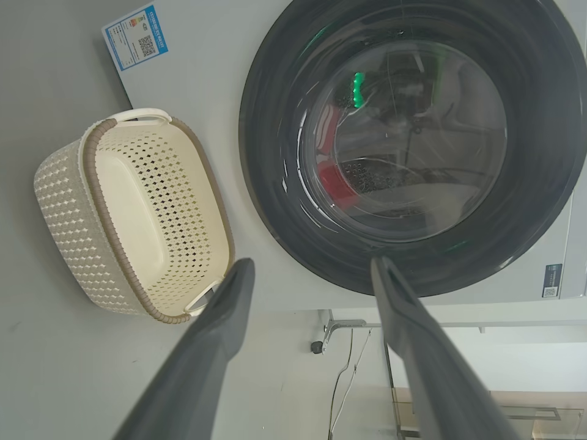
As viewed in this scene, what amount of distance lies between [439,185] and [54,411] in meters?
0.651

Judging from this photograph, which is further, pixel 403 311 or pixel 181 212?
pixel 181 212

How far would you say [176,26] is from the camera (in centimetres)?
47.9

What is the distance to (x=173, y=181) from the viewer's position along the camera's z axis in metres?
0.567

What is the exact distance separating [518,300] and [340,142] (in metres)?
0.416

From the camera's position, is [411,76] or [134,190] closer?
[411,76]

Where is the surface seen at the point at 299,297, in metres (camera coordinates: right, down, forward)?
(0.014, 0.164, 0.618)

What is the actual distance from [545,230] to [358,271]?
0.917 feet

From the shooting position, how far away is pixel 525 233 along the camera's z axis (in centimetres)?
41.1

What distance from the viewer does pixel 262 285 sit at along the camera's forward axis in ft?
2.046

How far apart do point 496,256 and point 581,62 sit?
26.7 centimetres

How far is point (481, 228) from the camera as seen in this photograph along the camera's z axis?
17.37 inches

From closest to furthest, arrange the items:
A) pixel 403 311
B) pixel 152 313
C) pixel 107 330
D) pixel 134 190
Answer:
pixel 403 311, pixel 152 313, pixel 107 330, pixel 134 190

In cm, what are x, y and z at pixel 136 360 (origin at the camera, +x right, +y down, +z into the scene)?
(-27.4, 24.7, 51.9)

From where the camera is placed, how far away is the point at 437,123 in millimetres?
466

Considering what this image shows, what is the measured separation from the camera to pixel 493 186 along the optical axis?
1.417ft

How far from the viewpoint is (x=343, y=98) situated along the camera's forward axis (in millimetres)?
497

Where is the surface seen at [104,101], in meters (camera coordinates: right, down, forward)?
(-0.330, -0.209, 0.542)

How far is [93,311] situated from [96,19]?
50.8 cm

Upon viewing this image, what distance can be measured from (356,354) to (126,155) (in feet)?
7.157

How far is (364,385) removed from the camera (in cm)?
224.5

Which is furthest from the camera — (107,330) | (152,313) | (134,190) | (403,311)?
(134,190)

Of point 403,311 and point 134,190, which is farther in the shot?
point 134,190
